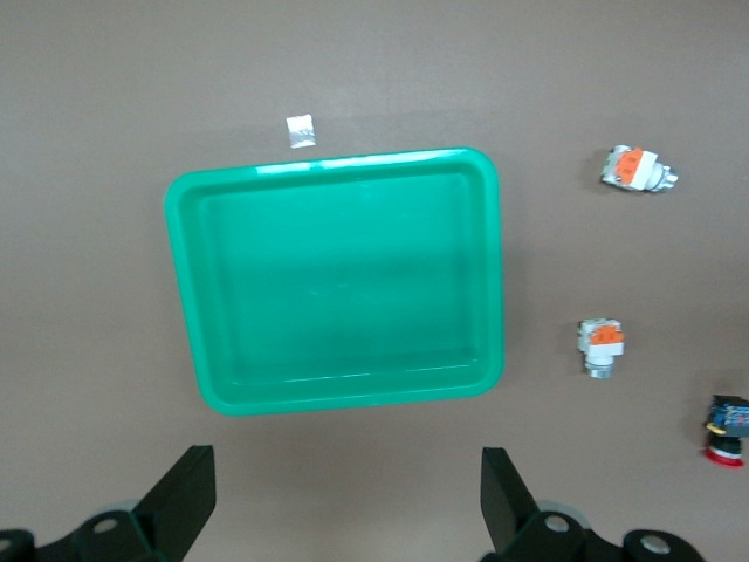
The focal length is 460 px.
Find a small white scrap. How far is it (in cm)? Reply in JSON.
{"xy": [301, 132], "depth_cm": 46.5}
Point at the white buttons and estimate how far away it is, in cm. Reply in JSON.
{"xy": [602, 347], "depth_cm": 50.2}
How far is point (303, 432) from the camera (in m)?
0.552
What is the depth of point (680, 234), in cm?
49.0
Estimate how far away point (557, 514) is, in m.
0.110
